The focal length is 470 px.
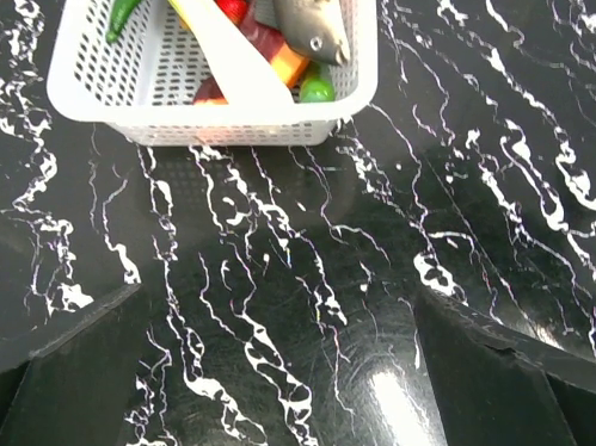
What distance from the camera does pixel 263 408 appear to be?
37.0cm

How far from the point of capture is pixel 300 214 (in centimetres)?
43.6

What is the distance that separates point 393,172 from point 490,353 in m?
0.37

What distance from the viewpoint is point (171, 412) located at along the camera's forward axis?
0.37 metres

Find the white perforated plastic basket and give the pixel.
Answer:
(210, 127)

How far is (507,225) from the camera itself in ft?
1.40

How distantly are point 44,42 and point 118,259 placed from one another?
29.1cm

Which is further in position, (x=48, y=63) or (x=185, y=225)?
(x=48, y=63)

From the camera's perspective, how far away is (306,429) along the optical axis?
363 millimetres

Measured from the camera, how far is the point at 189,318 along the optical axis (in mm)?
400

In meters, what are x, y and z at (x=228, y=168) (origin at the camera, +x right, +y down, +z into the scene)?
(-0.068, -0.053, 0.457)

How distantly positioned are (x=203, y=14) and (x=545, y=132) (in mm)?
344

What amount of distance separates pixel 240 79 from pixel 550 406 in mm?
370

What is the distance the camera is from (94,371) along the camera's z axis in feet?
0.35

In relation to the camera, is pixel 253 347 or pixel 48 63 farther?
pixel 48 63

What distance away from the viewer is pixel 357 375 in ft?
1.24

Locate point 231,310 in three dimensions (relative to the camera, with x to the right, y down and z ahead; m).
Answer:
(-0.058, 0.076, 0.402)

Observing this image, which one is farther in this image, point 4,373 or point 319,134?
point 319,134
